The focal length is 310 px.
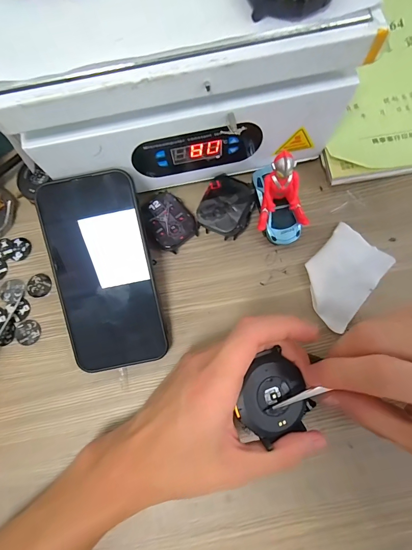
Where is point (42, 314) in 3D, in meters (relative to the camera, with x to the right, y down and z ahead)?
(-0.140, 0.034, 0.263)

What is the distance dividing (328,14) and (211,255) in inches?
6.77

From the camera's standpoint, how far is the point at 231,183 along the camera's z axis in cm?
25.8

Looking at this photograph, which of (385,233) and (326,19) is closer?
(326,19)

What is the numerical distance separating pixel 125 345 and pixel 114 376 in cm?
2.8

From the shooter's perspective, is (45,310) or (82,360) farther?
(45,310)

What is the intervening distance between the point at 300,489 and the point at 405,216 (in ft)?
0.782

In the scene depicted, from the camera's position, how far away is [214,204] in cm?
25.1

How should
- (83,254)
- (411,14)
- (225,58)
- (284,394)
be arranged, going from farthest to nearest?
1. (411,14)
2. (83,254)
3. (284,394)
4. (225,58)

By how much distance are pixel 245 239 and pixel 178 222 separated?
60 mm

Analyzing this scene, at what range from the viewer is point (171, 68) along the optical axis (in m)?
0.160

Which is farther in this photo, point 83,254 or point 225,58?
point 83,254

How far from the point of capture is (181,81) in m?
0.165

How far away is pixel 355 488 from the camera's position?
0.231 meters

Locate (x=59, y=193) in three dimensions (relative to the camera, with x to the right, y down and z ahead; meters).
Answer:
(-0.107, -0.060, 0.225)

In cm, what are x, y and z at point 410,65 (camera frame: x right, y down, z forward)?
(17.3, -17.7, 26.0)

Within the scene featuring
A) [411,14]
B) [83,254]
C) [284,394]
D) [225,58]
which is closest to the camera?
[225,58]

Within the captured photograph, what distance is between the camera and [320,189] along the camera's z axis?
0.277 m

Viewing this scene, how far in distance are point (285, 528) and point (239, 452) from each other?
0.344ft

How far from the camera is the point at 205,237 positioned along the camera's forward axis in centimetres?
27.4

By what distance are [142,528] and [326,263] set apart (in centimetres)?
25.0

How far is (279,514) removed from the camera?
9.07 inches

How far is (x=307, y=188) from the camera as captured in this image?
0.278 meters
